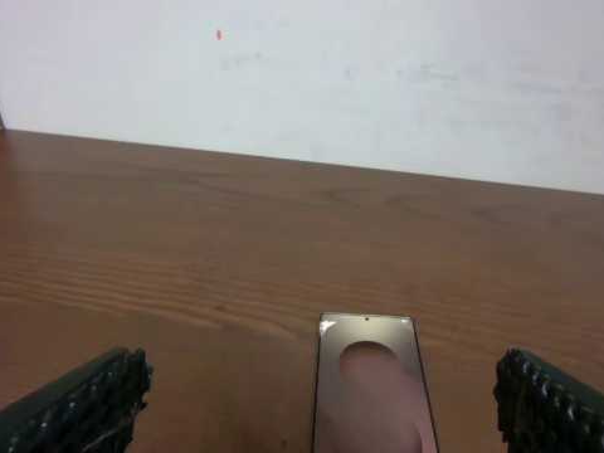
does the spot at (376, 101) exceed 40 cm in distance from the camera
yes

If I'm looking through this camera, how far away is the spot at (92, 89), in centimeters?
about 60.4 cm

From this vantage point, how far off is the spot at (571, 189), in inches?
about 23.3 in

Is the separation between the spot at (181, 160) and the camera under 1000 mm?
yes

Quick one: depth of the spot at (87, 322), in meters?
about 0.323 m

